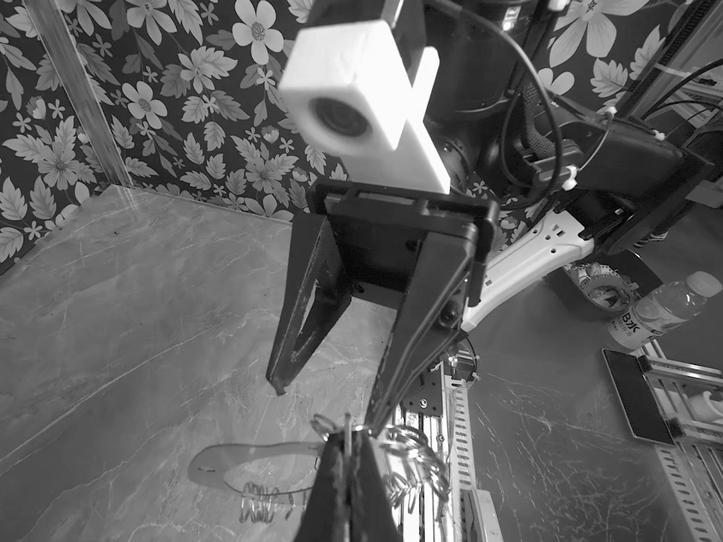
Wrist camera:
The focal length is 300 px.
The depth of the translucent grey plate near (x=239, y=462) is 41.4 cm.
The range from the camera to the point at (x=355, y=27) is 8.3 cm.
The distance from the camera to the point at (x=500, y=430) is 50.9 cm.
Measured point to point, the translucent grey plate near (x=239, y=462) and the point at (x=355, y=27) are 48.6 cm apart.
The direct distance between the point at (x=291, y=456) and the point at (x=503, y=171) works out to 43.1 cm.
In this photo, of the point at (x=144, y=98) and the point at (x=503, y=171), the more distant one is the point at (x=144, y=98).
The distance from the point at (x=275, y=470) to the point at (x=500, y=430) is 36.4 cm.
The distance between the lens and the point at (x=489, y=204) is 14.2 cm.
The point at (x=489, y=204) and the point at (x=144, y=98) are 75.7 cm apart.
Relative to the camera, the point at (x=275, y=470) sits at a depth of 41.7 cm.
